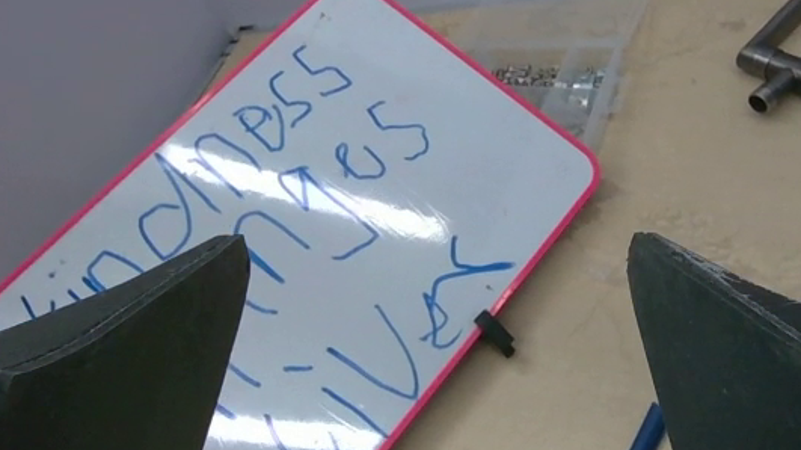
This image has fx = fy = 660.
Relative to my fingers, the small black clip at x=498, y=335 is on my right.
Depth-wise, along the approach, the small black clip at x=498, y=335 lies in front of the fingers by 5.6 inches.
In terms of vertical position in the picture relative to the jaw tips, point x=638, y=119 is further up.
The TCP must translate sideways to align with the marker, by 5.4 inches to the right.
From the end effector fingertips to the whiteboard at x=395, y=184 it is 15.1 inches.
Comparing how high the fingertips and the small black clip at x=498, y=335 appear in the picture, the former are higher.
